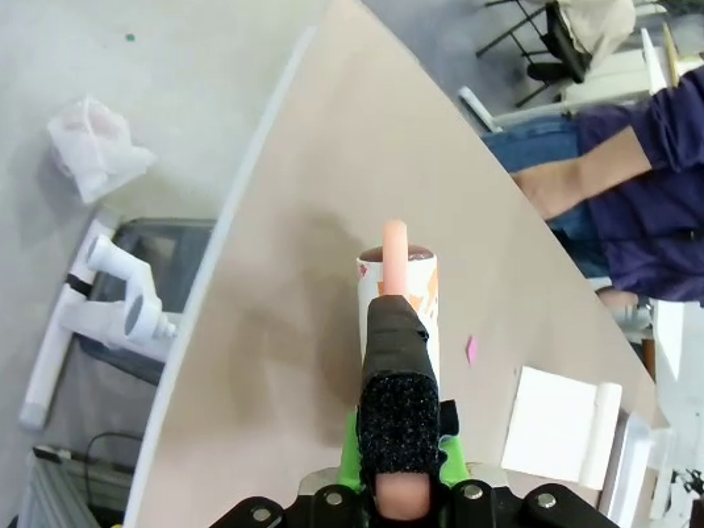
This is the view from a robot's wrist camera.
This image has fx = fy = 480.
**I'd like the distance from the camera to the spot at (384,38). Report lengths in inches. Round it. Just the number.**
13

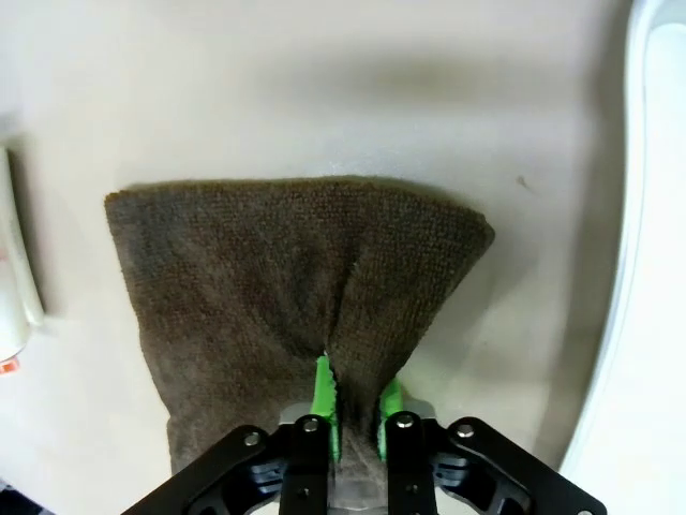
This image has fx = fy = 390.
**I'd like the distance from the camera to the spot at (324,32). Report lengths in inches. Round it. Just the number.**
5

